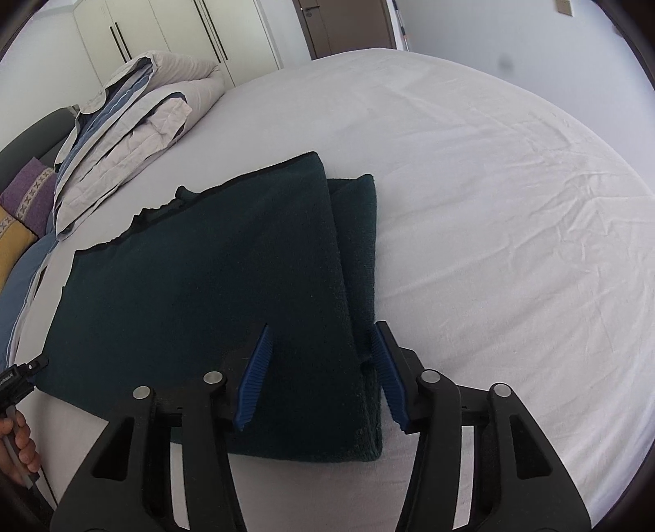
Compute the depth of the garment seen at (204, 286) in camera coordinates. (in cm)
17.6 cm

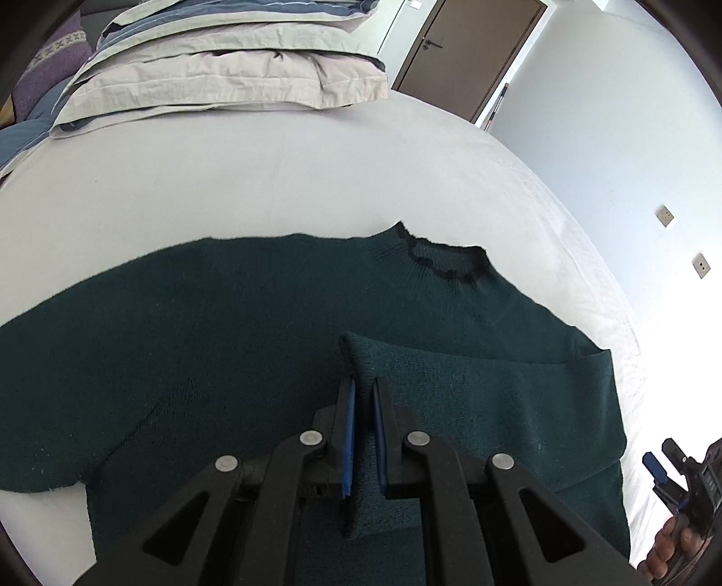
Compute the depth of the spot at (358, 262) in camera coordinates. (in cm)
20.6 cm

